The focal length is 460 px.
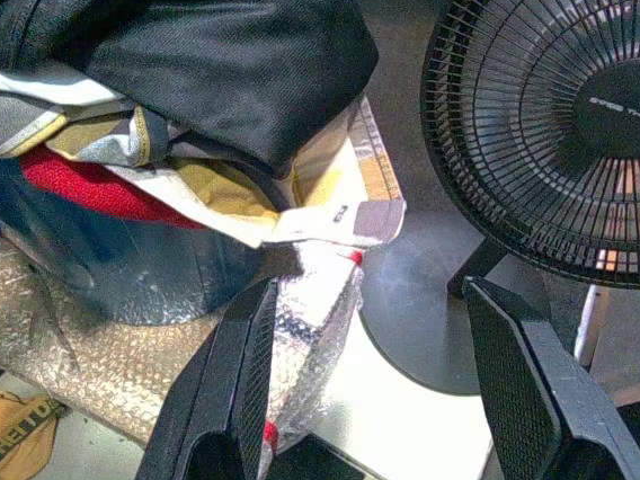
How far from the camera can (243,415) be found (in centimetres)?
7.7

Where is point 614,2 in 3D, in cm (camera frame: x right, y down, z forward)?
(21.1, -16.9, 31.4)

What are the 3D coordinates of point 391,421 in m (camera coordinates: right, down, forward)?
(0.102, 0.256, 0.640)

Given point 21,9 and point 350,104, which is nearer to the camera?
point 21,9

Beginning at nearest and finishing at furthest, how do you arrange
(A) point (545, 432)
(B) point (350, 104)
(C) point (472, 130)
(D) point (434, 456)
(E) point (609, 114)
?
(A) point (545, 432) < (B) point (350, 104) < (E) point (609, 114) < (C) point (472, 130) < (D) point (434, 456)

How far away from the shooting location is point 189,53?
175mm

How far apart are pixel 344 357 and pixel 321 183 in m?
0.488

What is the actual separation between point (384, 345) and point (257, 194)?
0.524m

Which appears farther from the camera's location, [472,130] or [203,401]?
[472,130]

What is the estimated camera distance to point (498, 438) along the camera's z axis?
0.302ft

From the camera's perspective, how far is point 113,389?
16.58 inches

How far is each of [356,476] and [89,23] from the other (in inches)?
24.70

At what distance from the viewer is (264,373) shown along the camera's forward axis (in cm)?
9.7

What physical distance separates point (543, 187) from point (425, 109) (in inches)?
5.02

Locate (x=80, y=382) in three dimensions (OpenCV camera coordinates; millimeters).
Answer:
(-222, 132, 424)

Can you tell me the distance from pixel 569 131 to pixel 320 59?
10.25 inches

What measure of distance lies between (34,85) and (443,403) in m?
0.639

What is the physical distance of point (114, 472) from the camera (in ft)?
2.029

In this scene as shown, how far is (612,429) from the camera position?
0.066 metres

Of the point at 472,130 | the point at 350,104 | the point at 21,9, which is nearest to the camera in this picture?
the point at 21,9

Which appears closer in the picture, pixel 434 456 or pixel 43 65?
pixel 43 65

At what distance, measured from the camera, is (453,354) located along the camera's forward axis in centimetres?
68.7

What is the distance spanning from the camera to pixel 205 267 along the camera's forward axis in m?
0.402
